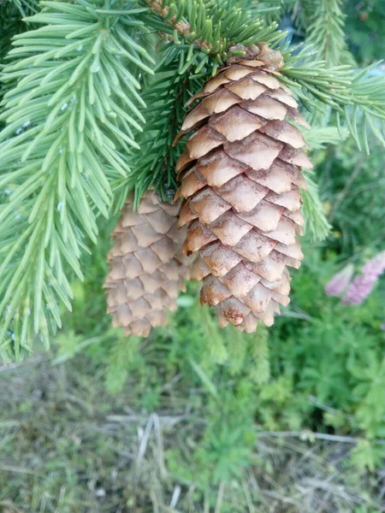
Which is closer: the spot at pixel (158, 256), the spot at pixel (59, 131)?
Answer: The spot at pixel (59, 131) is the nearer one.
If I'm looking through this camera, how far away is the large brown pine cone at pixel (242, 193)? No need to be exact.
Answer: Depth: 0.19 m.
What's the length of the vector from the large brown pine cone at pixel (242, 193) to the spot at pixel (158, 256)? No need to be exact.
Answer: Around 0.07 m, point to point.
